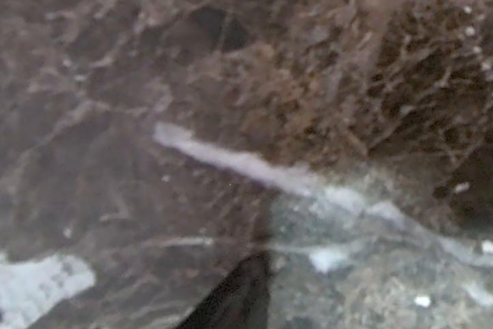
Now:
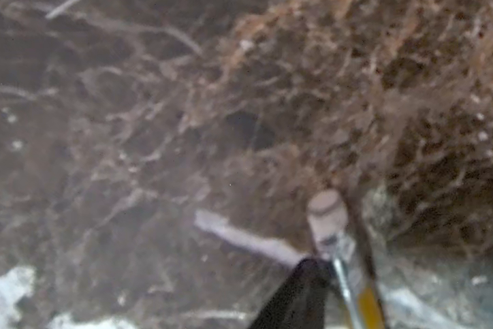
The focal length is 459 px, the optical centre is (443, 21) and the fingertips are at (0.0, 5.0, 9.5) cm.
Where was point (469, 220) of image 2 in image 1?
[454, 123]
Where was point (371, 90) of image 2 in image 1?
out of view
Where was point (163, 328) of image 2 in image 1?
[119, 261]
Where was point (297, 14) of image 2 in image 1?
out of view
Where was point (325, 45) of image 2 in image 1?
out of view
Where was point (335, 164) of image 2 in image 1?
[313, 65]
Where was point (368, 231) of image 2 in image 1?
[349, 139]
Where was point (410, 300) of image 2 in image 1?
[392, 213]
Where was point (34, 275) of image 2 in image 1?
out of view
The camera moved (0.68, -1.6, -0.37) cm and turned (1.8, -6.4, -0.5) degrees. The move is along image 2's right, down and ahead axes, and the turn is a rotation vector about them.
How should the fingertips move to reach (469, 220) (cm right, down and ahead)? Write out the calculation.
Same point in image 1: (454, 123)
Lens distortion: small
With the camera's turn undone = (454, 123) rotated by (-1.8, 6.4, 0.5) degrees = (505, 140)
Disparity in y = 140 - 220 = -80 px
Pixels from centre = 140 - 21 = 119 px
Depth = (focal length · move down - pixels from centre · move ahead) / disparity = (459 · (-1.6) - 119 · (-0.37)) / (-80) = (-734.4 - (-44.03)) / (-80) = -690.37 / (-80) = 8.6 cm
Right of the camera ≈ 0.5 cm
Down from the camera ≈ 3.5 cm
From the fingertips = (right, down, depth) - fingertips = (0.5, 3.5, 8.6) - (0.0, 5.0, 9.5) = (0.5, -1.5, -0.9) cm
Would the fingertips close on that exact spot? maybe
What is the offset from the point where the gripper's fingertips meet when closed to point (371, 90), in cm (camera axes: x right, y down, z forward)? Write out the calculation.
Same point in image 1: out of view, so can't triangulate
Depth ≈ 8.5 cm
Right of the camera = (x - centre x) · depth / focal length = (371 - 443) · 8.5 / 459 = -1.3 cm
Down from the camera = (y - centre y) · depth / focal length = (90 - 21) · 8.5 / 459 = 1.3 cm
From the fingertips = (right, down, depth) - fingertips = (-1.3, 1.3, 8.5) - (0.0, 5.0, 9.5) = (-1.3, -3.7, -1.0) cm
Would the fingertips close on that exact spot? no
